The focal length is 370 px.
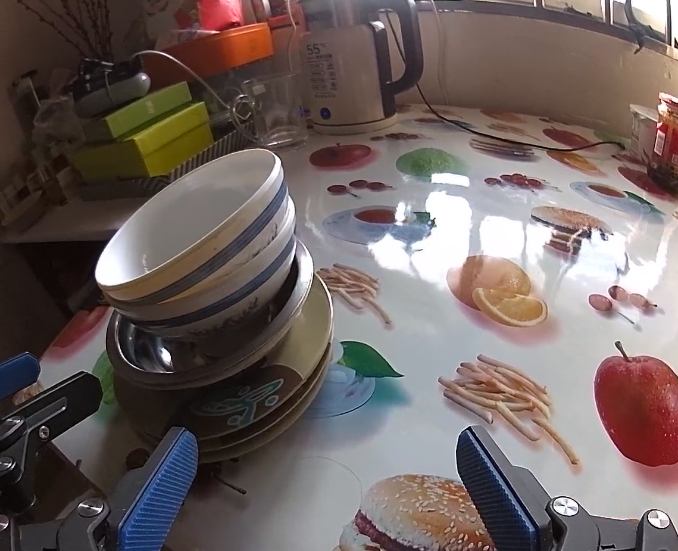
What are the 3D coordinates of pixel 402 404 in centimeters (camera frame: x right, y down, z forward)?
(3.6, 7.1, 19.3)

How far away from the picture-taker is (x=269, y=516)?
15.1 cm

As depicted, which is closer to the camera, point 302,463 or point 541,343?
point 302,463

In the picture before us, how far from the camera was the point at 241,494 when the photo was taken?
0.530ft

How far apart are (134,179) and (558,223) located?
571 mm

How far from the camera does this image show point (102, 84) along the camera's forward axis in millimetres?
438

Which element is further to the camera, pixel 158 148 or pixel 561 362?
pixel 158 148

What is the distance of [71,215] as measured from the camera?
0.574m

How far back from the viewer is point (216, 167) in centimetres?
20.8

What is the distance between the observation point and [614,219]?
1.003ft

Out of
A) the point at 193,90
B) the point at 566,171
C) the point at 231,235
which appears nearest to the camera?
the point at 231,235

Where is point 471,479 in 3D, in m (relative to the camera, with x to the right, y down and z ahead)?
(0.041, 0.059, 0.091)

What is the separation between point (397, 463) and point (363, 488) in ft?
0.071

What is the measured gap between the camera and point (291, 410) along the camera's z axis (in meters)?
0.172

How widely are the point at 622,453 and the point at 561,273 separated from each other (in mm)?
151

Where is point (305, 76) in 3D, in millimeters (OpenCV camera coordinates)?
(-48, -317, 517)

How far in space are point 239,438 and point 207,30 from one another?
69.3 cm

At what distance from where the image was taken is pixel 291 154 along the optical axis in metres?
0.511

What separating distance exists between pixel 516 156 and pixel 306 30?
360 millimetres

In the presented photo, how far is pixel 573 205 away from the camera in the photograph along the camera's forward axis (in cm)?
32.9

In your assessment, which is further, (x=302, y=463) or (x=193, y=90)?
(x=193, y=90)

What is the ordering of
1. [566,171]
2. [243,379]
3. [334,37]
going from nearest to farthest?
[243,379]
[566,171]
[334,37]

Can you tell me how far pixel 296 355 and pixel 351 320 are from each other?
6.6 centimetres
